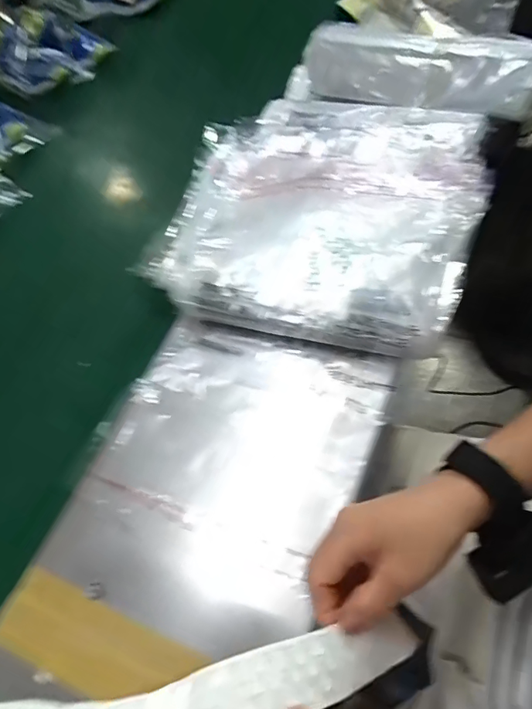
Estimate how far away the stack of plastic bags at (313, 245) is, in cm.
54.3
